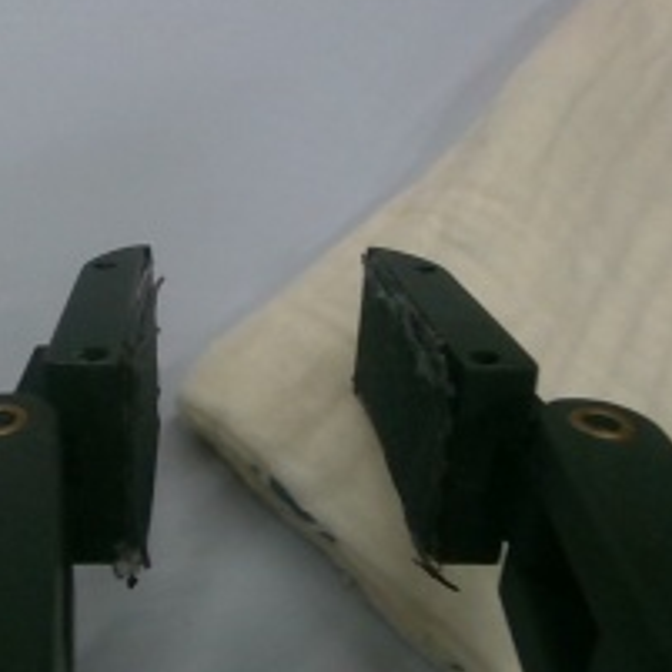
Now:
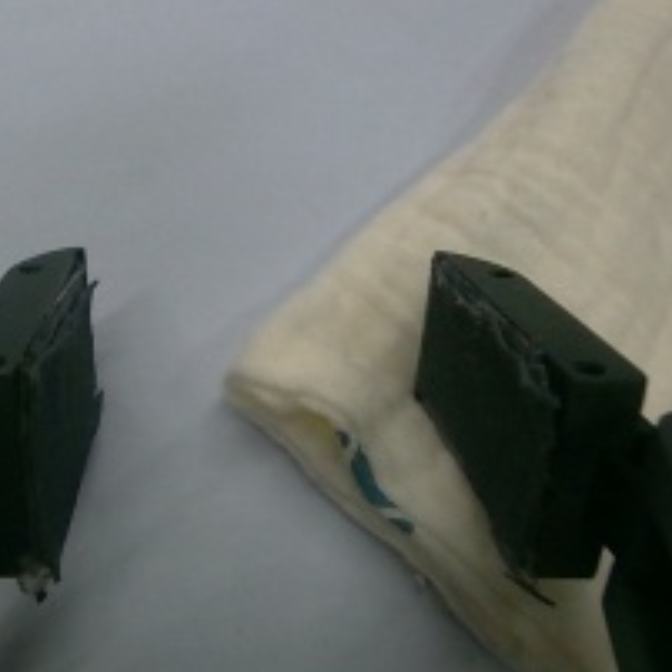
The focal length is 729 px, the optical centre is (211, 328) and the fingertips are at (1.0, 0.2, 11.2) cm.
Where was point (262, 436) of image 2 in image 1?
[209, 449]
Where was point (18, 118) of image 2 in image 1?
[20, 148]
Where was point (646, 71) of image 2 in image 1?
[566, 121]
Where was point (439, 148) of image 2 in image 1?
[385, 190]
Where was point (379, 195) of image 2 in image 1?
[330, 233]
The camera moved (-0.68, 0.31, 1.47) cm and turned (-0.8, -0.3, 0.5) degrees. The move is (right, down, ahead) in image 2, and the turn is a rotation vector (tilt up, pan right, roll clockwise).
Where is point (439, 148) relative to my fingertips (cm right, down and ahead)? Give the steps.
Match in image 1: (385, 190)
Lens distortion: small
Without the rotation = (385, 190) rotated by (0.8, 0.3, -0.5) degrees = (388, 178)
Disparity in x = 388 - 439 = -51 px
Pixels from centre = 388 - 211 = 177 px
Depth = (focal length * move right - pixels from centre * move ahead) / disparity = (729 * (-0.68) - 177 * 1.47) / (-51) = (-495.72 - 260.19) / (-51) = -755.91 / (-51) = 14.8 cm
Right of the camera = (x - centre x) * depth / focal length = (439 - 211) * 14.8 / 729 = 4.6 cm
Down from the camera = (y - centre y) * depth / focal length = (148 - 328) * 14.8 / 729 = -3.7 cm
Offset = (right, down, depth) - fingertips = (4.6, -3.7, 14.8) - (1.0, 0.2, 11.2) = (3.6, -3.9, 3.6) cm
Between the fingers? no
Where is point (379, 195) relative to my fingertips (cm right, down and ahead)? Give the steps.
Match in image 1: (330, 233)
Lens distortion: small
Without the rotation = (330, 233) rotated by (0.8, 0.3, -0.5) degrees = (333, 221)
Disparity in x = 333 - 379 = -46 px
Pixels from centre = 333 - 211 = 122 px
Depth = (focal length * move right - pixels from centre * move ahead) / disparity = (729 * (-0.68) - 122 * 1.47) / (-46) = (-495.72 - 179.34) / (-46) = -675.06 / (-46) = 14.7 cm
Right of the camera = (x - centre x) * depth / focal length = (379 - 211) * 14.7 / 729 = 3.4 cm
Down from the camera = (y - centre y) * depth / focal length = (195 - 328) * 14.7 / 729 = -2.7 cm
Offset = (right, down, depth) - fingertips = (3.4, -2.7, 14.7) - (1.0, 0.2, 11.2) = (2.4, -2.9, 3.5) cm
Between the fingers? no
